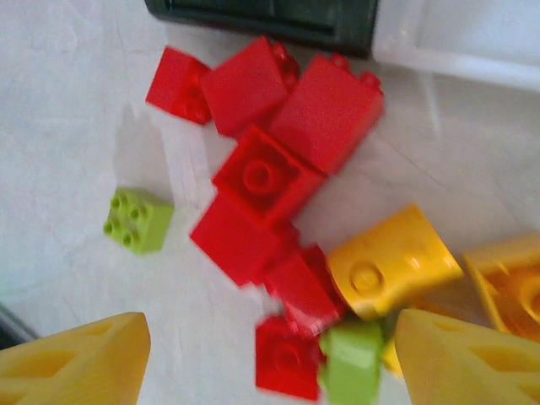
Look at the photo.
For an observer way out past the yellow-orange lego at column 398, row 261 and the lime green brick at column 137, row 223, facing the camera, which would be the foreground object, the lime green brick at column 137, row 223 or the yellow-orange lego at column 398, row 261?
the lime green brick

Relative to the yellow-orange lego at column 398, row 261, is steering to the right a move away from or toward it?
toward

Which would a lidar pulse from the camera bounce back from later: the lime green brick at column 137, row 223 or the yellow-orange lego at column 398, row 261?
the lime green brick

To spot the yellow-orange lego at column 398, row 261 near the end of an edge-to-edge sweep of the photo, should the sweep begin at the right or left edge?
left

